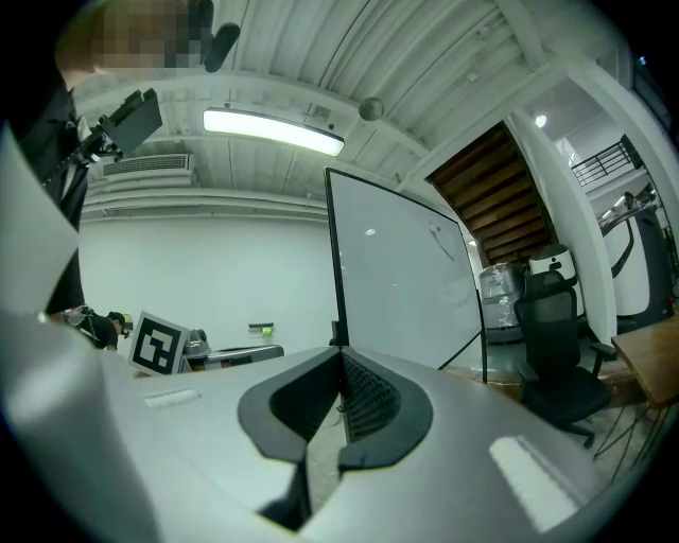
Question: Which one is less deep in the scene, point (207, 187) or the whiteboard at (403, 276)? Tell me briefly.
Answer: I'd say the whiteboard at (403, 276).

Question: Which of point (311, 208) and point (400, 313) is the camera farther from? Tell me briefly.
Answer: The more distant is point (311, 208).

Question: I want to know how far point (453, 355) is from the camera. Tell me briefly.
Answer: Around 0.66 meters.

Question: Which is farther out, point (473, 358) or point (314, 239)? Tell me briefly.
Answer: Farther: point (314, 239)

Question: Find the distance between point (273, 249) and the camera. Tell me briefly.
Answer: Approximately 2.11 meters.

